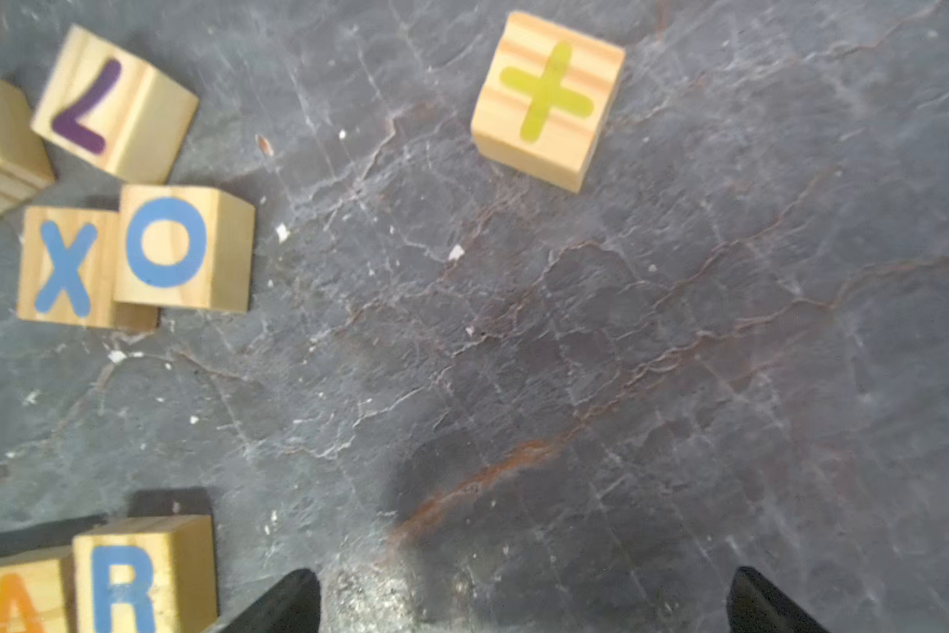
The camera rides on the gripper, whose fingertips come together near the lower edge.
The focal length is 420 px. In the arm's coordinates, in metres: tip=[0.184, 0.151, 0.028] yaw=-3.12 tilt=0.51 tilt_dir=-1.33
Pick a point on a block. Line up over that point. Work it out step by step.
Block: pixel (117, 113)
Spot straight below the gripper: (536, 563)
Offset right in the image ≈ -0.116 m
Offset up in the image ≈ 0.115 m
Image right, in the arm's axes = (cos(yaw), sin(yaw)) = (cos(-3.12), sin(-3.12)) = (-1.000, -0.022)
Image up, in the arm's axes = (-sin(yaw), cos(yaw)) = (0.022, -1.000)
Move = offset right × image right + offset up × image up = -0.116 × (-1.000, -0.022) + 0.115 × (0.022, -1.000) = (0.119, -0.112) m
Target = tip + move = (0.184, 0.151) + (0.119, -0.112) = (0.303, 0.039) m
Length of the move = √(0.119² + (-0.112)²) = 0.163 m
Lined up already (within 0.02 m)? 0.163 ≥ 0.02, so no
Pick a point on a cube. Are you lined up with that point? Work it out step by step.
Cube: pixel (145, 560)
Spot straight below the gripper: (536, 563)
Offset right in the image ≈ -0.106 m
Offset up in the image ≈ 0.000 m
Image right, in the arm's axes = (cos(yaw), sin(yaw)) = (cos(-3.12), sin(-3.12)) = (-1.000, -0.022)
Image up, in the arm's axes = (-sin(yaw), cos(yaw)) = (0.022, -1.000)
Move = offset right × image right + offset up × image up = -0.106 × (-1.000, -0.022) + 0.000 × (0.022, -1.000) = (0.106, 0.002) m
Target = tip + move = (0.184, 0.151) + (0.106, 0.002) = (0.290, 0.153) m
Length of the move = √(0.106² + 0.002²) = 0.106 m
Lined up (within 0.02 m)? 0.106 ≥ 0.02, so no
